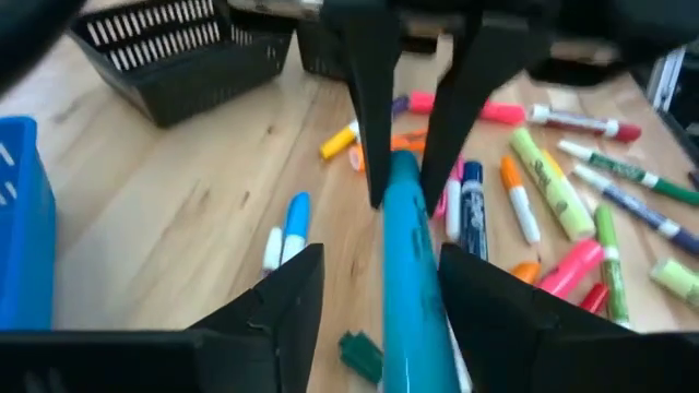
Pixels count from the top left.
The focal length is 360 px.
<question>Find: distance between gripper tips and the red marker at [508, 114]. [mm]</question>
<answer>From the end effector fingertips to the red marker at [508, 114] it is 303 millimeters.</answer>
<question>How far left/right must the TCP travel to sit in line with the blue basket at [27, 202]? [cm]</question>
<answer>To line the gripper up with the blue basket at [27, 202], it needs to move 15.8 centimeters to the left.</answer>
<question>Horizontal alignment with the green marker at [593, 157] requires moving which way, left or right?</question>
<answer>Measured against the claw, the green marker at [593, 157] lies right.</answer>
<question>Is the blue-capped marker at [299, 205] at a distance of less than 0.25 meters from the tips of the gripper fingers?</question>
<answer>yes</answer>
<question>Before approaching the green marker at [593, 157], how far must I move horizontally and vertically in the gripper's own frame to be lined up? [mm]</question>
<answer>Aligning the claw with the green marker at [593, 157] in the gripper frame takes 218 millimeters to the right and 20 millimeters down.</answer>
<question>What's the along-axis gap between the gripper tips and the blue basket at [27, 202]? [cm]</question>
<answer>The blue basket at [27, 202] lies ahead of the gripper tips, along the gripper axis, by 5.2 centimeters.</answer>
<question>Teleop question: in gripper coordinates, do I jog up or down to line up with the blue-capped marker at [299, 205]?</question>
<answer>To aim directly at the blue-capped marker at [299, 205], the end effector must shift, in its own frame, down.</answer>
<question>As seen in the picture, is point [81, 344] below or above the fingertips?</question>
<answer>In the picture, point [81, 344] is below the fingertips.</answer>
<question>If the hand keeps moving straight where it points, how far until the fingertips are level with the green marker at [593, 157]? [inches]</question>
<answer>The approach depth from the fingertips to the green marker at [593, 157] is about 9.1 inches.</answer>
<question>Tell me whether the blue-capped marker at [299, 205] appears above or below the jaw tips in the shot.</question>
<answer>The blue-capped marker at [299, 205] appears above the jaw tips in the shot.</answer>
